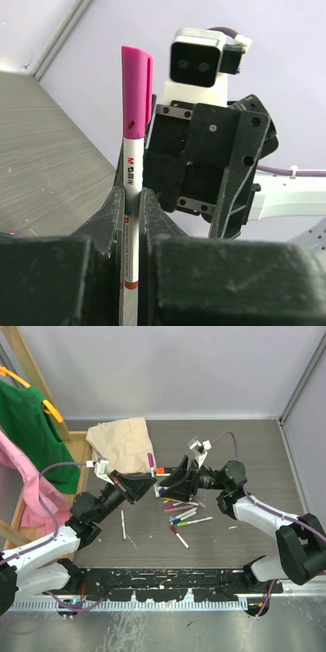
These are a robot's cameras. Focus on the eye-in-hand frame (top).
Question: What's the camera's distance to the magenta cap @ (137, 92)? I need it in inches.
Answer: Somewhere near 4.6 inches.

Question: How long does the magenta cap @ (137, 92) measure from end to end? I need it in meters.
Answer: 0.040 meters.

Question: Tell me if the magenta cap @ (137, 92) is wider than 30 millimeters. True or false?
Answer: false

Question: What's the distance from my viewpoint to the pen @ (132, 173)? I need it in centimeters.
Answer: I'd say 13.3 centimeters.

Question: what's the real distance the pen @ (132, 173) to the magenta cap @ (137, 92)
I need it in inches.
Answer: Around 1.6 inches, point to point.

